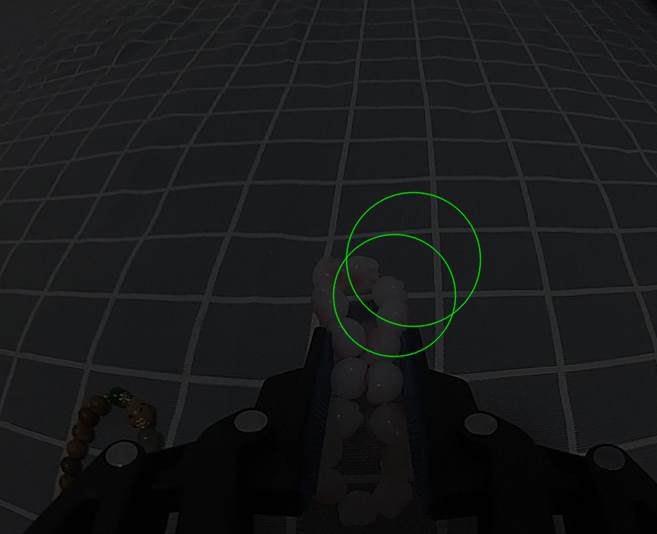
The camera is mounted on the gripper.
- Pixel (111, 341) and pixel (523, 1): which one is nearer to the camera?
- pixel (111, 341)
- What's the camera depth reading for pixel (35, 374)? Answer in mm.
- 161 mm
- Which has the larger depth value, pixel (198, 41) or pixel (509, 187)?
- pixel (198, 41)
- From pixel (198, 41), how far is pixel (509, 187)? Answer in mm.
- 316 mm
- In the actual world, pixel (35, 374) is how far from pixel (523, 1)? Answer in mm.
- 540 mm
